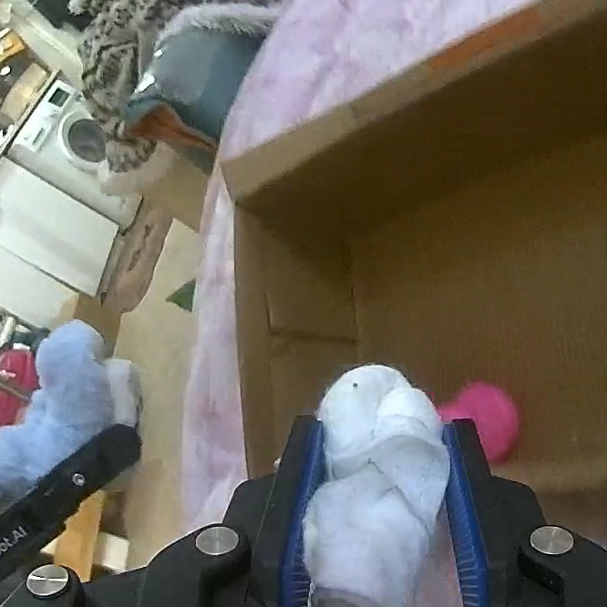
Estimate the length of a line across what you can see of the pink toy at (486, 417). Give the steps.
True size ≈ 4.3 cm
Edge pixels: (459, 392), (514, 442)
Apparent size = √((514 − 459)² + (442 − 392)²) = 74 px
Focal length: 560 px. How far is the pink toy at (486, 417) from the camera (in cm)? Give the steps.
Distance from the camera = focal length × true size / apparent size = 560 × 4.3 / 74 = 32.5 cm
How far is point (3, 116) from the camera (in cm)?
247.9
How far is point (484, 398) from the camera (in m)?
0.306
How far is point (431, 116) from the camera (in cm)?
27.7
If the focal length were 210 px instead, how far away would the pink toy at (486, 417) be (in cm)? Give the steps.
Distance from the camera = focal length × true size / apparent size = 210 × 4.3 / 74 = 12.2 cm
